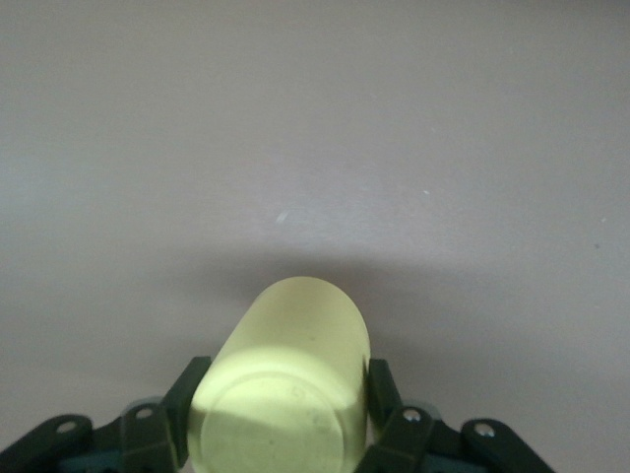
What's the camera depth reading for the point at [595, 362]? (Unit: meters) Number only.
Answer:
0.234
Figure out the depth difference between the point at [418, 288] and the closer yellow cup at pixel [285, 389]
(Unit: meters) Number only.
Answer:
0.128
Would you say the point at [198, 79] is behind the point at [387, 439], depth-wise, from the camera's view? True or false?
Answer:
true
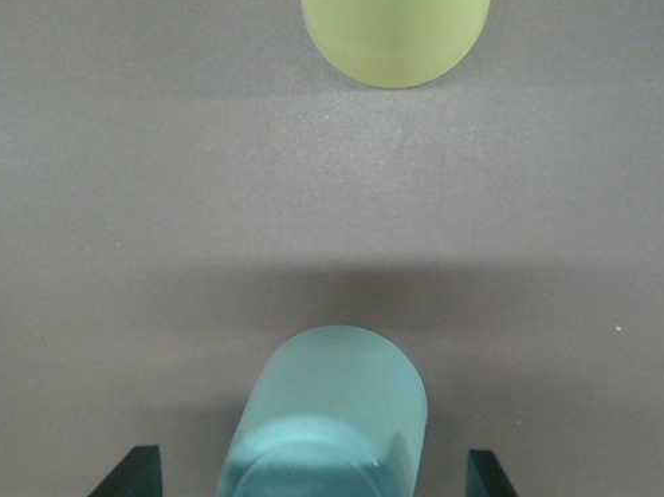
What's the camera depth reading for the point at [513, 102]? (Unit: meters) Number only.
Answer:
0.210
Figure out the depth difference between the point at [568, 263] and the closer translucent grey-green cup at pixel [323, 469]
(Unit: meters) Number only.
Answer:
0.072
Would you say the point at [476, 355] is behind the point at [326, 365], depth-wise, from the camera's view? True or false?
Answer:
true
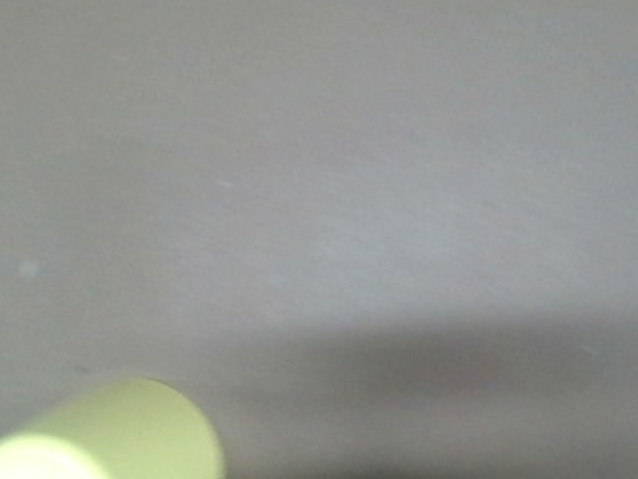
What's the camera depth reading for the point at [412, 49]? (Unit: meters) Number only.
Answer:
0.304
